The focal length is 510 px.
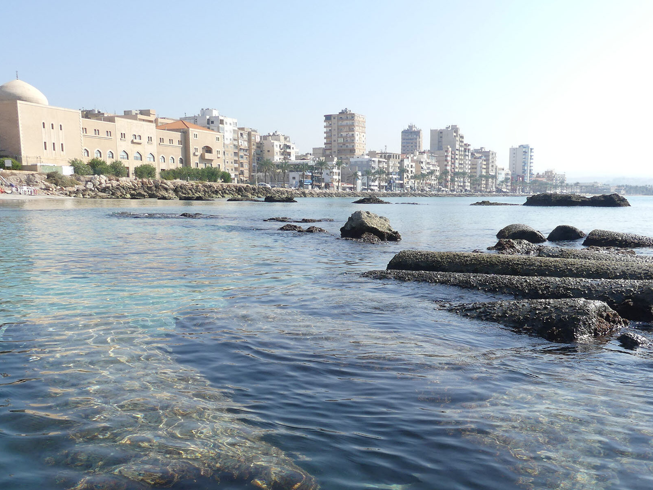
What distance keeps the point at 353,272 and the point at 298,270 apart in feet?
4.88

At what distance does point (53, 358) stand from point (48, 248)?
42.8 ft

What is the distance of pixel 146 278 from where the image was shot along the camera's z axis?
12.0m

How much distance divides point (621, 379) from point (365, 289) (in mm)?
5893

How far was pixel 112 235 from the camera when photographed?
2288 cm

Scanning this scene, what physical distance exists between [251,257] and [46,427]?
12.0m

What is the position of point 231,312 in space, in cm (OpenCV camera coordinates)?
(-156, 111, 859)

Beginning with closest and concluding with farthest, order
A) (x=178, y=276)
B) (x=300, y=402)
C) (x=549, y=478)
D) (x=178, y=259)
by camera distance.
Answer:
(x=549, y=478) → (x=300, y=402) → (x=178, y=276) → (x=178, y=259)

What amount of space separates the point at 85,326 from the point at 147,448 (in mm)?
4174

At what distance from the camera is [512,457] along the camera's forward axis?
146 inches

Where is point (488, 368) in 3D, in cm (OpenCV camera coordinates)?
(184, 140, 562)

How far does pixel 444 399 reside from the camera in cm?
478

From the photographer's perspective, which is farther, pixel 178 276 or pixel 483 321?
pixel 178 276

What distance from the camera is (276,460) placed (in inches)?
148

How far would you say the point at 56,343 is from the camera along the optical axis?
6.82m

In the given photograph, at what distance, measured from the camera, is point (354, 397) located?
490 cm

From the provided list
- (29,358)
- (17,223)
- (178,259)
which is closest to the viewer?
(29,358)

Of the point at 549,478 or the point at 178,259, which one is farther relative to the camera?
the point at 178,259

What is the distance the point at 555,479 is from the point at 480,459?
0.53m

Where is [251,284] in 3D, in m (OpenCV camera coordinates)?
(-1.63, 0.87, 11.39)

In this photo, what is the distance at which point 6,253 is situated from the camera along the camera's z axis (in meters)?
16.2

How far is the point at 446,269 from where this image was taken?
461 inches

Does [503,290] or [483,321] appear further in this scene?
[503,290]
